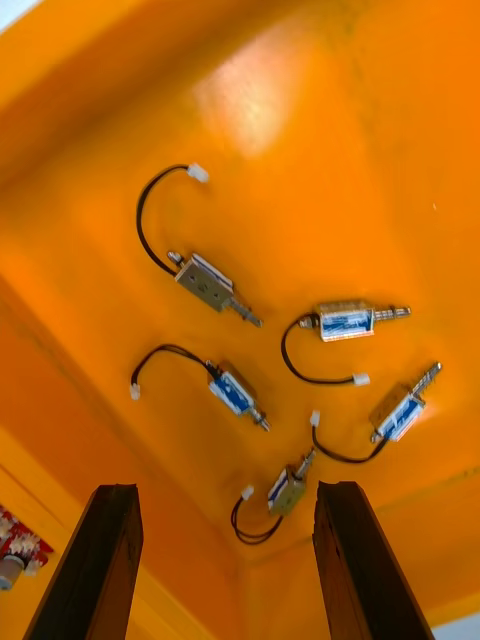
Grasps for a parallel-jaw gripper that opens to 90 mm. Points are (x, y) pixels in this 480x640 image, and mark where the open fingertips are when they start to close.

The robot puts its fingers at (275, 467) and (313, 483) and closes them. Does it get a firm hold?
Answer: Yes

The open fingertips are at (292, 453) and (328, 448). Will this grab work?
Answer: No

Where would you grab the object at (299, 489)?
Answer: [[270, 466], [316, 486]]

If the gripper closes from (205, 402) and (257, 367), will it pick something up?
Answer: Yes

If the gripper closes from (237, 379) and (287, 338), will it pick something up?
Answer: No

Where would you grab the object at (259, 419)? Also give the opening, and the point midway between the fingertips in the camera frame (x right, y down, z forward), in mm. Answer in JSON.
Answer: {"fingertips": [[211, 406], [260, 369]], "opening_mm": 39, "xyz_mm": [3, 46, 234]}

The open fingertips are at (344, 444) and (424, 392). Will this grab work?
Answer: No

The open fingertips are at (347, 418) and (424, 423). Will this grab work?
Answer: Yes

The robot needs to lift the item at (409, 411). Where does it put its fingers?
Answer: [[357, 400], [417, 427]]

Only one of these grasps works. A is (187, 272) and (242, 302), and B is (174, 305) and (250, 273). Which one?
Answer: B

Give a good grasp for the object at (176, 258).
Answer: [[195, 313], [241, 262]]

